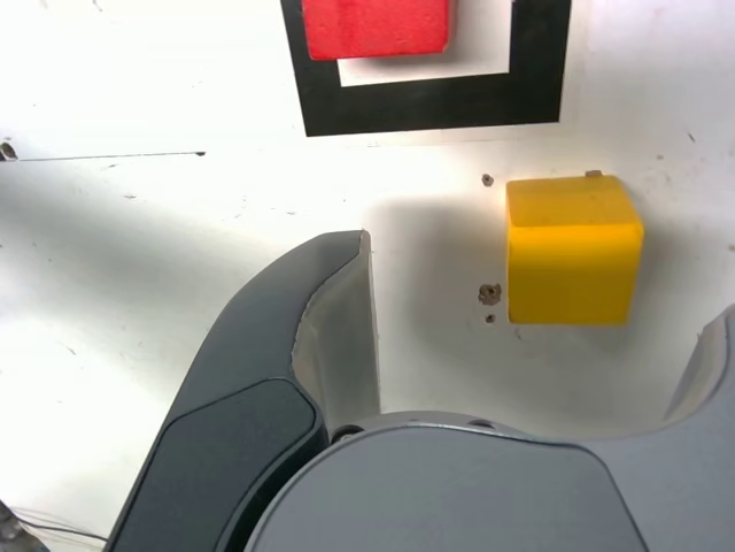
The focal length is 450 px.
Operator: How much farther than the spot at [400, 202] is the spot at [202, 327] from the camera? (Unit: inches)
Robot: 2.9
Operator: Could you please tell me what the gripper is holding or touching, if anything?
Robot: Nothing; it appears to be empty.
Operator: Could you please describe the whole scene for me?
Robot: A dark grey gripper is open over a worn white surface marked with small holes and scuffs. A yellow block sits between its fingers, towards the right. At the top, a red block rests partly on a black square outline.
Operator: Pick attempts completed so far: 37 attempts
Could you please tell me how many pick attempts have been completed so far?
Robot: 37 attempts
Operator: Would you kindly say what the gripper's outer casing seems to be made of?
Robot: It seems to be made of grey plastic.
Operator: farther from camera: the red cube at pixel [373, 24] than the yellow cube at pixel [573, 248]? (yes/no)
Robot: no
